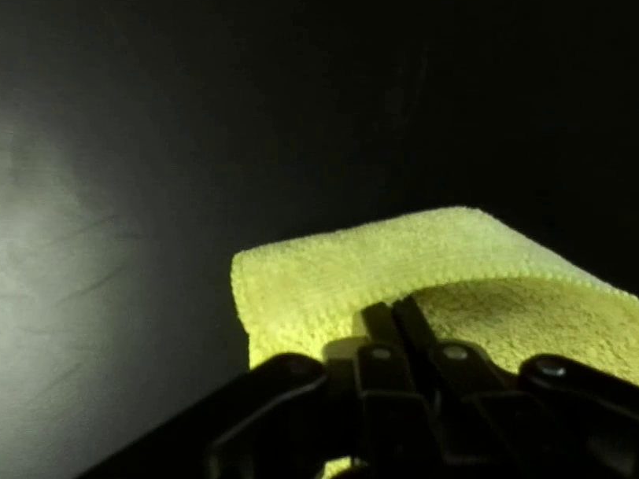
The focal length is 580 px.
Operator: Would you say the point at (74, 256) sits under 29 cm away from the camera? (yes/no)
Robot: yes
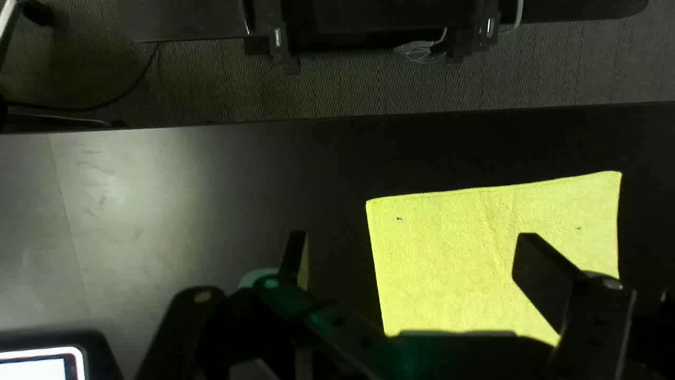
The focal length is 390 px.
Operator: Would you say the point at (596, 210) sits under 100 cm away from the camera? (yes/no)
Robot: yes
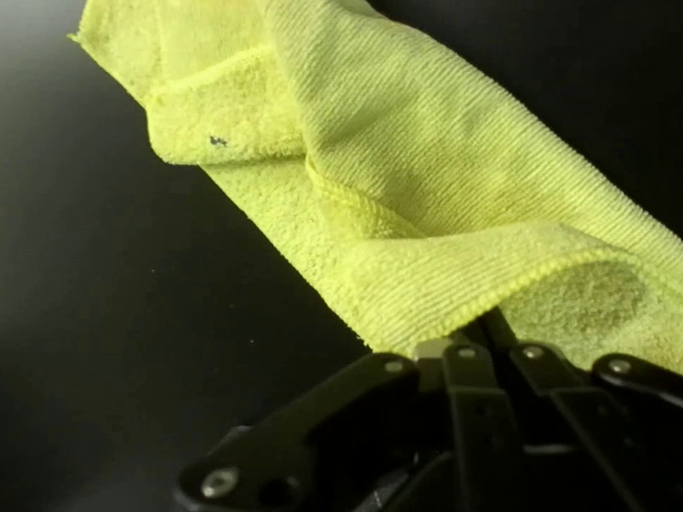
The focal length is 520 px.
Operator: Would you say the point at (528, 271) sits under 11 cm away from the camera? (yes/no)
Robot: no
